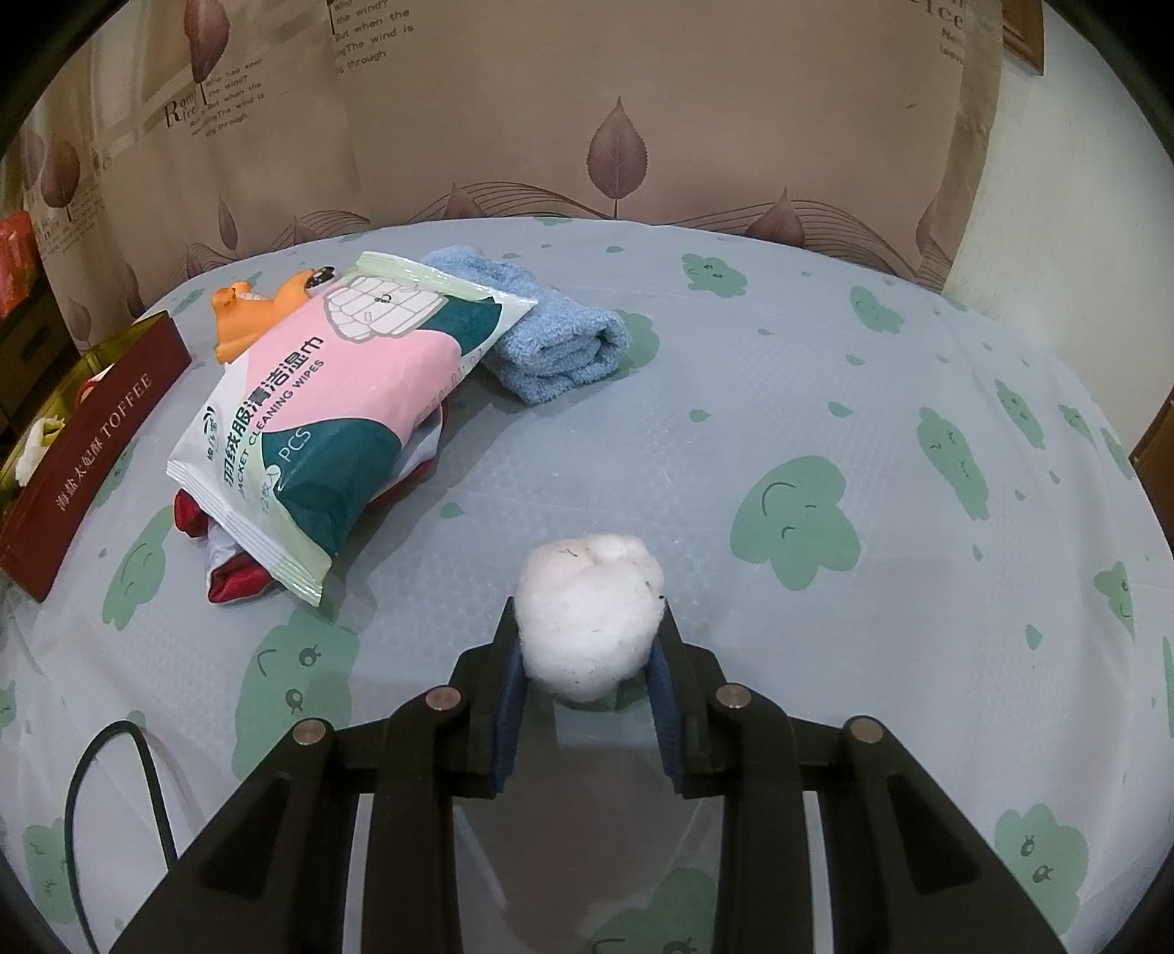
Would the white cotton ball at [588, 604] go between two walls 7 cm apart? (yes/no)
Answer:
Yes
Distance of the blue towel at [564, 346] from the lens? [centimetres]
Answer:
Looks like 17.1 cm.
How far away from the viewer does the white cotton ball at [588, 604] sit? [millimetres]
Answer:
97 mm.
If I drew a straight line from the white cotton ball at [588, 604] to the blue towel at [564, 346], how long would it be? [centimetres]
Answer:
It comes to 11.1 cm.
